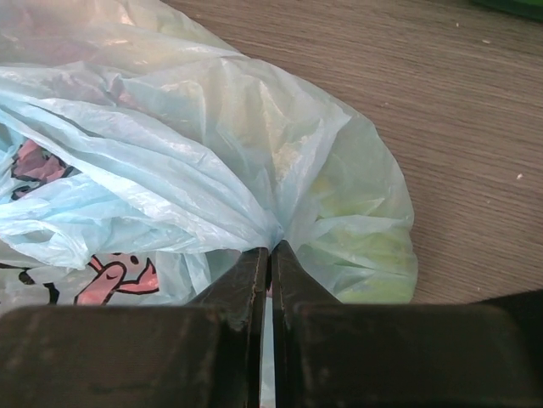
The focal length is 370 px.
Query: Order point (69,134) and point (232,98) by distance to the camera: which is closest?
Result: point (69,134)
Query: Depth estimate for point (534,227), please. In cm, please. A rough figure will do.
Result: 22
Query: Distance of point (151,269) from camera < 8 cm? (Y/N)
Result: N.
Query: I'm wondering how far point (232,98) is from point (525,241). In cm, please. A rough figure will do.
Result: 19
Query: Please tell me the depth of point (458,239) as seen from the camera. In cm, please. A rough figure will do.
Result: 22
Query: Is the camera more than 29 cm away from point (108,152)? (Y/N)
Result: N.
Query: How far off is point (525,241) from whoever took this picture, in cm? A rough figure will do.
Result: 22
